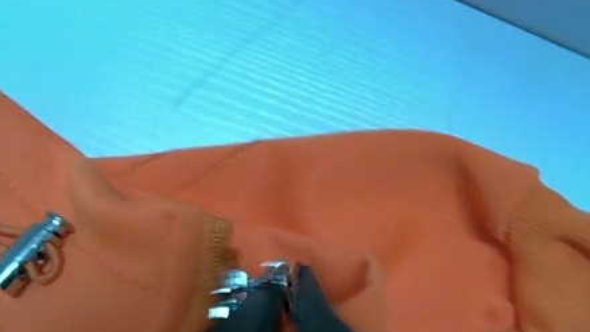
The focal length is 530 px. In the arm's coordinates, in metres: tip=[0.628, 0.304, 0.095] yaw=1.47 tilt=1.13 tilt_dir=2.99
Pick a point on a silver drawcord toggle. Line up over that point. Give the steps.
Silver drawcord toggle: at (26, 253)
Where the gripper would land: (276, 299)
Offset right in the image ≈ -0.086 m
Offset up in the image ≈ 0.010 m
Image right, in the arm's axes = (cos(yaw), sin(yaw)) = (cos(1.47), sin(1.47)) = (0.101, 0.995)
Image up, in the arm's axes = (-sin(yaw), cos(yaw)) = (-0.995, 0.101)
Move = offset right × image right + offset up × image up = -0.086 × (0.101, 0.995) + 0.010 × (-0.995, 0.101) = (-0.019, -0.085) m
New position = tip + move = (0.628, 0.304) + (-0.019, -0.085) = (0.609, 0.219) m
Length of the move = √((-0.019)² + (-0.085)²) = 0.087 m
Lined up before the move (within 0.02 m)? 0.087 ≥ 0.02, so no
